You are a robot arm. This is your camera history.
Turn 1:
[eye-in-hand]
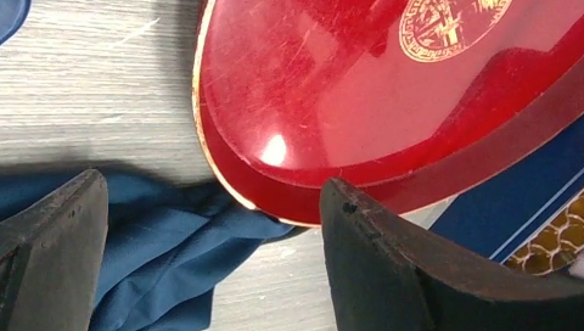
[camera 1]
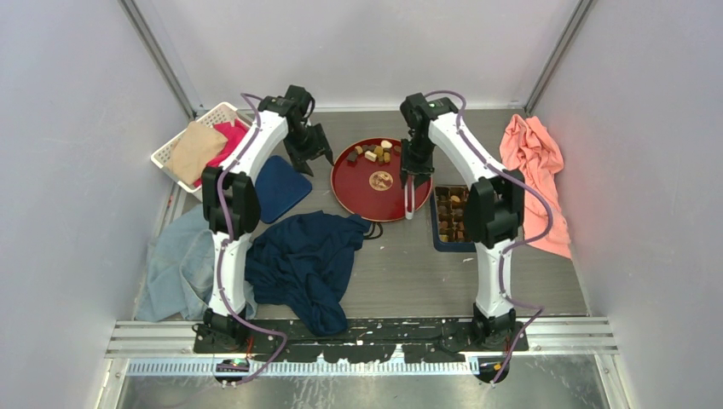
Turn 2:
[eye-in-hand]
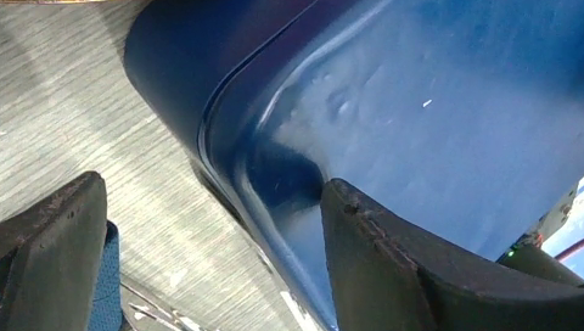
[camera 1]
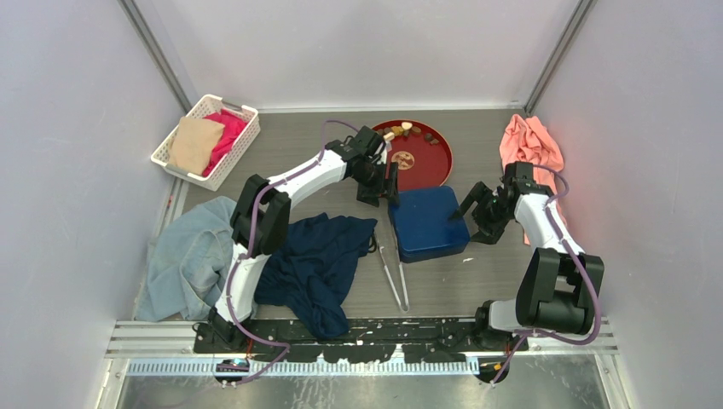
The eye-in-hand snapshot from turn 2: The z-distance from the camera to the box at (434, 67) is 15.8 centimetres.
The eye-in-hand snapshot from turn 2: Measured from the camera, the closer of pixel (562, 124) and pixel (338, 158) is pixel (338, 158).
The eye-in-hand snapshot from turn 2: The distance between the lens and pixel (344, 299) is 12.4 centimetres.
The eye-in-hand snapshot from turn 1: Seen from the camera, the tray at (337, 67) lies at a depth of 27.6 centimetres.
